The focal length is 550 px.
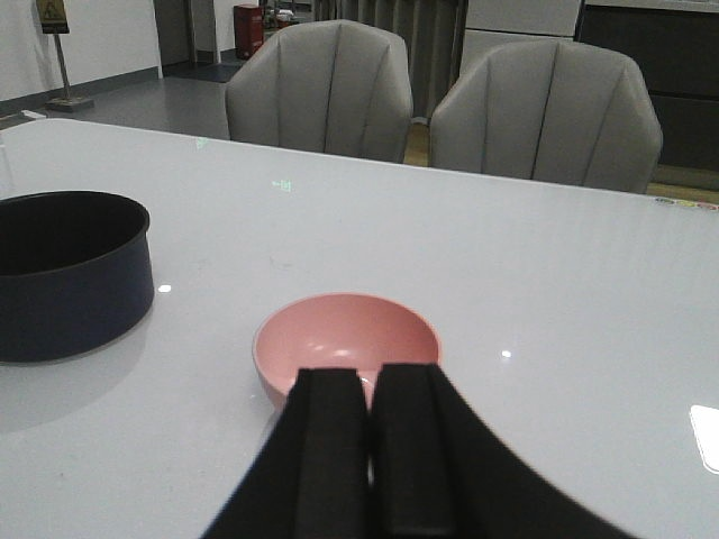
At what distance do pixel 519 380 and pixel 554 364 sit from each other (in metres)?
0.041

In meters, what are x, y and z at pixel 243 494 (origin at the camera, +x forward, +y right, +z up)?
(0.080, -0.017, -0.034)

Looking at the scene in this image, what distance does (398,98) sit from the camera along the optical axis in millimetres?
1206

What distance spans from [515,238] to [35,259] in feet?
1.737

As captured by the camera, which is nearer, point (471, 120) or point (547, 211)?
point (547, 211)

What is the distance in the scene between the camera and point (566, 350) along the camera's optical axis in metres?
0.486

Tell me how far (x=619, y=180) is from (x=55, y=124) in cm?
111.7

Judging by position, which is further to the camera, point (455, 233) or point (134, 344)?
point (455, 233)

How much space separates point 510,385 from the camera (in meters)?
0.443

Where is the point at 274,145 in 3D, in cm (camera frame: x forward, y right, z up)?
(135.3, -22.0, 27.6)

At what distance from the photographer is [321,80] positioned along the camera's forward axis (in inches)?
52.11

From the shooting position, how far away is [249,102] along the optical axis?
4.249 ft

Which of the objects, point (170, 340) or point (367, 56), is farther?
point (367, 56)

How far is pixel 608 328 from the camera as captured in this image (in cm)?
52.0

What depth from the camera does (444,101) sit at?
3.857 feet

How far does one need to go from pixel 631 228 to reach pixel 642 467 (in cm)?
42.1

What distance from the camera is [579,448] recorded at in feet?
1.271

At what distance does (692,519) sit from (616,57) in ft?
3.395

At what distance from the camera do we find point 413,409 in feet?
0.338

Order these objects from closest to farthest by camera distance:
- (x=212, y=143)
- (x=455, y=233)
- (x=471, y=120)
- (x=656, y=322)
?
(x=656, y=322)
(x=455, y=233)
(x=212, y=143)
(x=471, y=120)

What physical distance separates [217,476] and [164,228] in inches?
15.83

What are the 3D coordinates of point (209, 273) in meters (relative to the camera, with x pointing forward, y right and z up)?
(0.588, -0.165, -0.017)

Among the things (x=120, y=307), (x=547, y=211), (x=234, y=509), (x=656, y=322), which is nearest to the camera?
(x=234, y=509)
